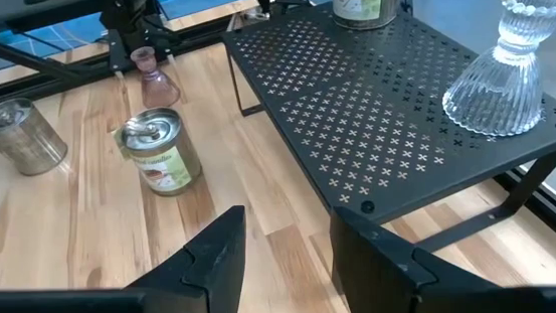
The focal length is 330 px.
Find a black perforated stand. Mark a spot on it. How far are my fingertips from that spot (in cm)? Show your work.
Where the fingertips would meet: pixel (294, 217), depth ≈ 10.9 cm
Black perforated stand: pixel (349, 86), depth ≈ 31.5 cm
Ahead = object depth − fingertip depth = 31.5 − 10.9 = 20.6 cm
Right of the fingertips ≈ 7.3 cm
Down from the fingertips ≈ -9.2 cm
Total distance = √(ahead² + right² + down²) = √(20.6² + 7.3² + (-9.2)²) = 23.7 cm
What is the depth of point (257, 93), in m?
0.33
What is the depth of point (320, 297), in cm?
31.7
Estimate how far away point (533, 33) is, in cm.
20.7
